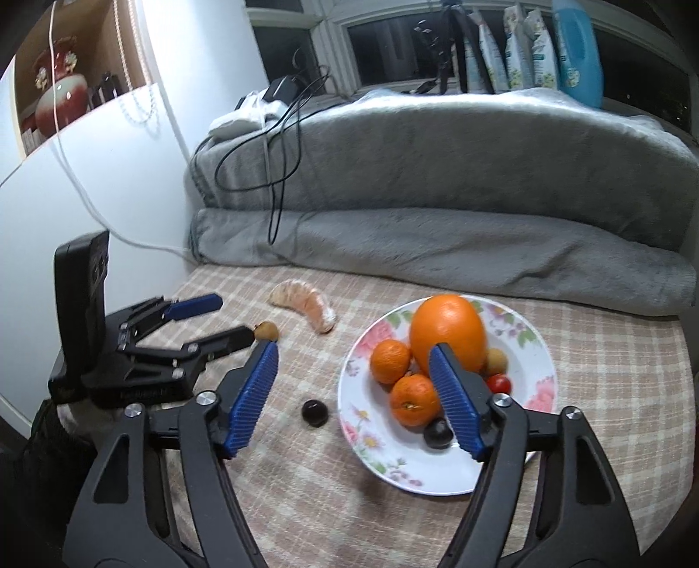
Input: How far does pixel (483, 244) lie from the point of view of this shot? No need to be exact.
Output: 11 inches.
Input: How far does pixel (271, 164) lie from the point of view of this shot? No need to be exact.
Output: 14 inches.
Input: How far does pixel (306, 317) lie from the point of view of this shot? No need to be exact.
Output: 13 inches.
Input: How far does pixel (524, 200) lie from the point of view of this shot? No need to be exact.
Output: 10 inches.
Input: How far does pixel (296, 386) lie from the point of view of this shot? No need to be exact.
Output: 10 inches.
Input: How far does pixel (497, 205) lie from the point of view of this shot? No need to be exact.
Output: 11 inches.
